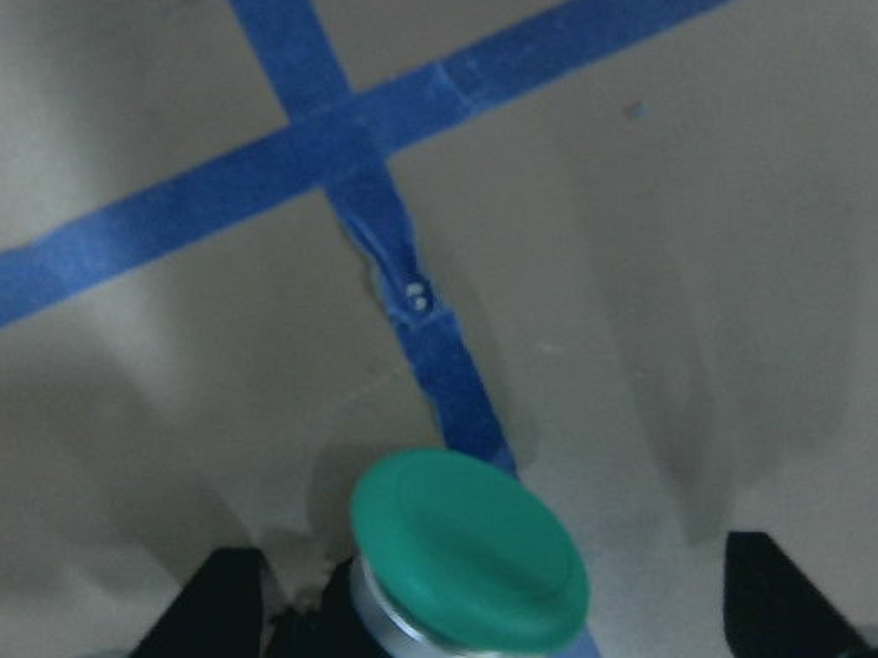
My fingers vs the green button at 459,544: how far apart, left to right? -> Left 7 millimeters.
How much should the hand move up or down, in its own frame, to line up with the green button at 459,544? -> Up 24 millimeters.
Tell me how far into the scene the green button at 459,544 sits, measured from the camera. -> 113 millimeters.
